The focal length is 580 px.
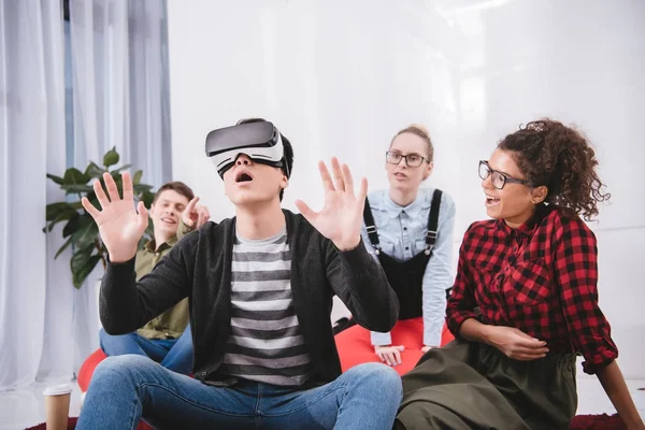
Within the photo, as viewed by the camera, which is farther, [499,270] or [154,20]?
[154,20]

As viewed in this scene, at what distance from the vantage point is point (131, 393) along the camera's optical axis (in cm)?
131

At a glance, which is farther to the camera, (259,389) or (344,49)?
(344,49)

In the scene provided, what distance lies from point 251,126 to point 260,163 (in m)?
0.11

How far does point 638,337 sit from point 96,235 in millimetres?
3334

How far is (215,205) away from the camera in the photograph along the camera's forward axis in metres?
4.55

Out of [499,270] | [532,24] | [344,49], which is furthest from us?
[344,49]

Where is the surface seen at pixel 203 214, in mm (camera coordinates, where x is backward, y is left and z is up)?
(-2650, 547, 2)

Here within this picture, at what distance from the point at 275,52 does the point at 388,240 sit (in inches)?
98.8

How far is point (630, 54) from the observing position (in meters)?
2.98

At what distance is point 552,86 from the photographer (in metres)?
3.19

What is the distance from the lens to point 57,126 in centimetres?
412

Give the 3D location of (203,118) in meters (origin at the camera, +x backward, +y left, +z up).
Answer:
(-4.66, 0.96, 0.78)

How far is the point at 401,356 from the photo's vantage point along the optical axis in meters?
2.40

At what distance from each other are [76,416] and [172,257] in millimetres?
1538

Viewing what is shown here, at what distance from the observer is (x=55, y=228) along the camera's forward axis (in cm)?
412

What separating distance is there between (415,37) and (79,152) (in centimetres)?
260

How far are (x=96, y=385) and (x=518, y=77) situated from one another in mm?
2834

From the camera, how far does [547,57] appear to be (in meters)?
3.20

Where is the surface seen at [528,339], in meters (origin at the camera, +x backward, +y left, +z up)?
(-1.61, -0.57, -0.35)

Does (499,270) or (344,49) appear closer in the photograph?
(499,270)

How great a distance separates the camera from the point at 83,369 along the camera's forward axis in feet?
9.07

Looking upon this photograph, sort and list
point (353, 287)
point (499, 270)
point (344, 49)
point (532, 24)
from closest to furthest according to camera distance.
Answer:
point (353, 287), point (499, 270), point (532, 24), point (344, 49)
